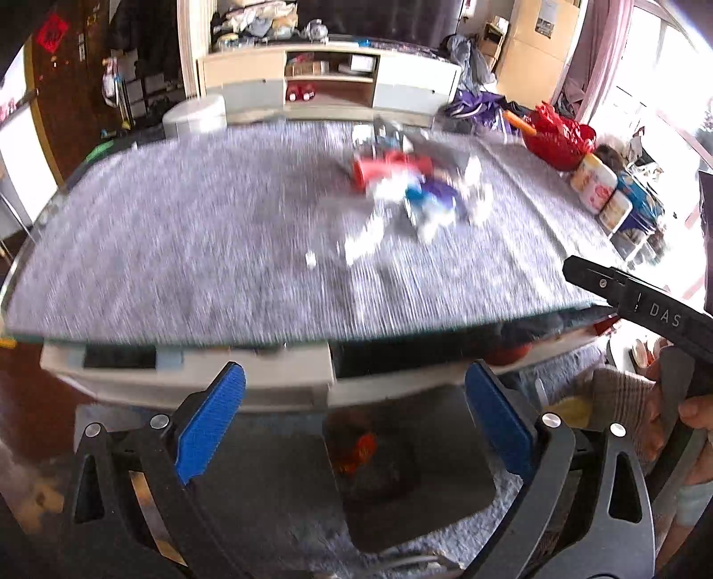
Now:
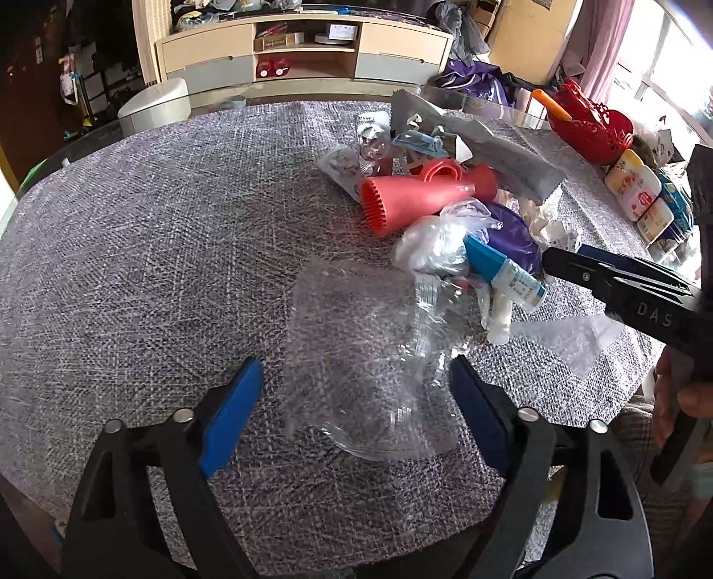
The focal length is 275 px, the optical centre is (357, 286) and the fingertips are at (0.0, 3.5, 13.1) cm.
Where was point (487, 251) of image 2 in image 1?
[416, 192]
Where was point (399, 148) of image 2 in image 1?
[375, 146]
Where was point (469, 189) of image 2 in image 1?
[413, 168]
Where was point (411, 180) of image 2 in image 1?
[379, 162]
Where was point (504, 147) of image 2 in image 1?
[435, 144]
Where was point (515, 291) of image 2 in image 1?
[433, 212]
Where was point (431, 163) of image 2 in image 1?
[390, 153]
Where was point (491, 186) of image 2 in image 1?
[428, 167]
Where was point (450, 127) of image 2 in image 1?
[402, 134]
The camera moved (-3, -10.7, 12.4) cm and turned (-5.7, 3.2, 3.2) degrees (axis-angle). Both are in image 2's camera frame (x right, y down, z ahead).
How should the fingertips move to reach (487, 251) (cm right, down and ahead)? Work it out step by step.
Same point in image 1: (416, 192)
Lens distortion: too large to triangulate
Depth by eye ≈ 13.9 cm
Right of the camera ≈ 7.2 cm
Down from the camera ≈ -2.0 cm
From the fingertips = (right, down, depth) − fingertips = (7.2, -2.0, 13.9) − (0.0, 3.5, 13.1) = (7.2, -5.5, 0.8) cm
Between the fingers? no
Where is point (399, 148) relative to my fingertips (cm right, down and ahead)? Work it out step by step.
Same point in image 1: (375, 146)
Lens distortion: noticeable, but triangulation still works here
Without the rotation = (375, 146) rotated by (5.7, -3.2, -3.2) degrees = (351, 109)
Parallax in x = 351 − 399 = -48 px
Pixels from centre = 351 − 357 = -6 px
Depth = (focal length × move right − pixels from centre × move ahead) ÷ parallax = (275 × (-3) − (-6) × 12.4) ÷ (-48) = (-825 − (-74.4)) ÷ (-48) = -750.6 ÷ (-48) = 15.6 cm
Right of the camera ≈ 2.6 cm
Down from the camera ≈ -8.7 cm
From the fingertips = (right, down, depth) − fingertips = (2.6, -8.7, 15.6) − (0.0, 3.5, 13.1) = (2.6, -12.2, 2.5) cm
Between the fingers? no
